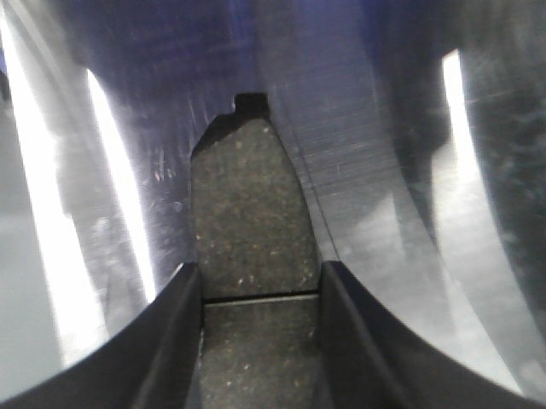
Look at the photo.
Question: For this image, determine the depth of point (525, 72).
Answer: 35.3 centimetres

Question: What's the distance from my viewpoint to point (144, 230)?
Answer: 31.0 centimetres

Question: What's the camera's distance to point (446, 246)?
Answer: 31.9 centimetres

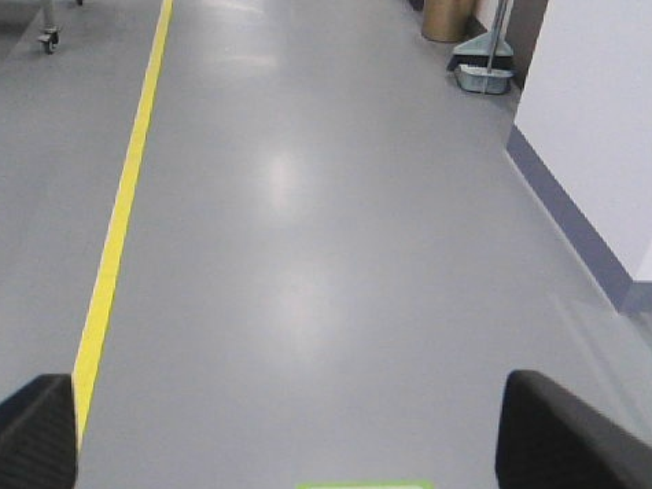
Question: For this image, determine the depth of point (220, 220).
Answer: 209.2 centimetres

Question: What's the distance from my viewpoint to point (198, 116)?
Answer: 266.5 centimetres

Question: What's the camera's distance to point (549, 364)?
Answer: 165.7 centimetres

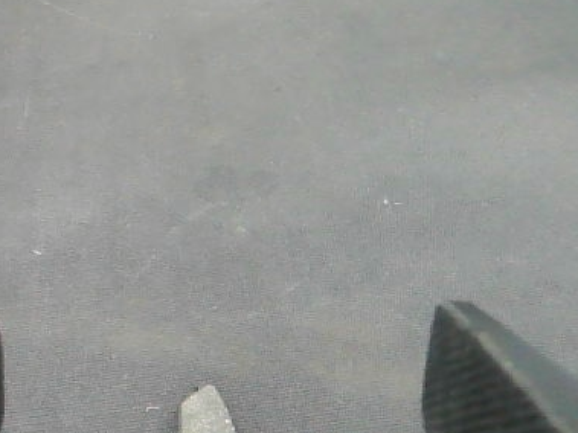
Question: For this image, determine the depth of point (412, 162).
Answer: 63.9 centimetres

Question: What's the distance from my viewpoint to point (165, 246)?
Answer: 56.5 centimetres

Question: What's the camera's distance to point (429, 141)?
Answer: 65.9 centimetres

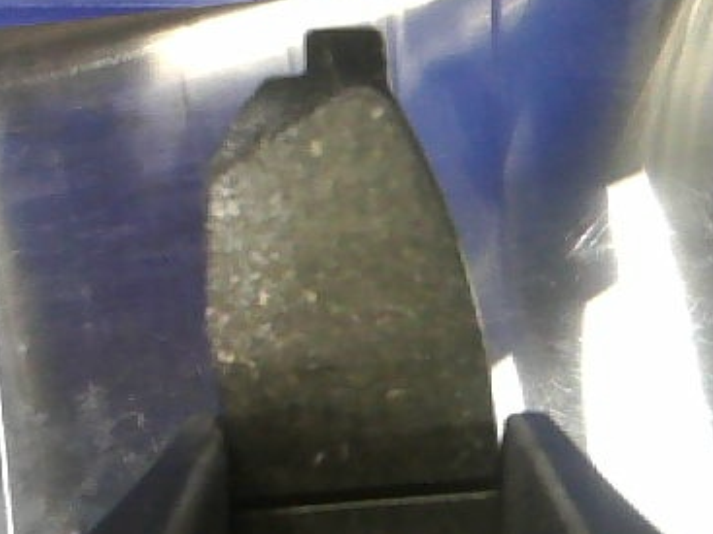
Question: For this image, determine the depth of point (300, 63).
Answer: 60.3 centimetres

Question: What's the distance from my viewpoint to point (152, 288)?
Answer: 49.1 centimetres

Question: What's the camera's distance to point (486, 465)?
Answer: 11.5 centimetres

